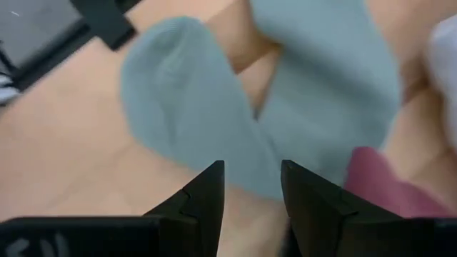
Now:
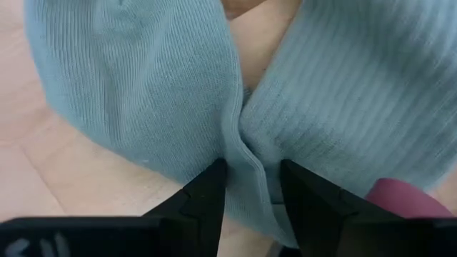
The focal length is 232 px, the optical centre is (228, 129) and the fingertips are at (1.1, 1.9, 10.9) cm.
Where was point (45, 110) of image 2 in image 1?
[131, 144]
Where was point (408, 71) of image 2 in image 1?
[356, 93]
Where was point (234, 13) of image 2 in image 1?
[239, 71]
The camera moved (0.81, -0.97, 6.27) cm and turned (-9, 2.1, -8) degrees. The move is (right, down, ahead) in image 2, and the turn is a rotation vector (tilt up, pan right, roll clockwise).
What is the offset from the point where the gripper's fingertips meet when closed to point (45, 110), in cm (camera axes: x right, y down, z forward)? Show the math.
Same point in image 1: (131, 144)
Lens distortion: small
With the camera's turn undone = (131, 144) rotated by (9, -2.1, 8) degrees = (122, 93)
Disparity in x = 122 - 45 = 77 px
Pixels from centre = 122 - 228 = -106 px
Depth = (focal length * move right - pixels from centre * move ahead) / disparity = (232 * 0.81 - (-106) * 6.27) / 77 = (187.92 - (-664.62)) / 77 = 852.54 / 77 = 11.1 cm
Right of the camera = (x - centre x) * depth / focal length = (45 - 228) * 11.1 / 232 = -8.8 cm
Down from the camera = (y - centre y) * depth / focal length = (110 - 129) * 11.1 / 232 = -0.9 cm
Offset = (right, down, depth) - fingertips = (-8.8, -0.9, 11.1) - (1.1, 1.9, 10.9) = (-9.9, -2.8, 0.2) cm
Would closing now pinch that exact spot? no
